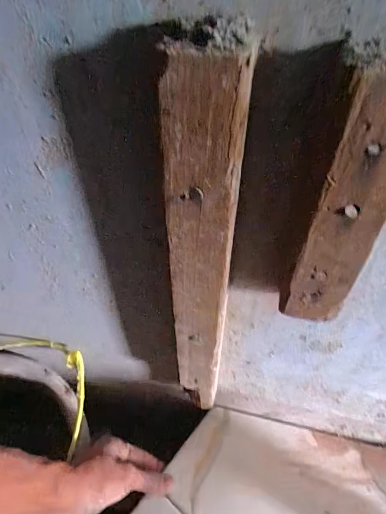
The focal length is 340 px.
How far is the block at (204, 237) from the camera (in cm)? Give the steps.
Endpoints: (207, 17), (207, 407)
True span ≈ 25.9 cm
Apparent span = 407 − 17 = 390 px
Distance = focal length × true span ÷ apparent span = 340 × 25.9 ÷ 390 = 22.6 cm
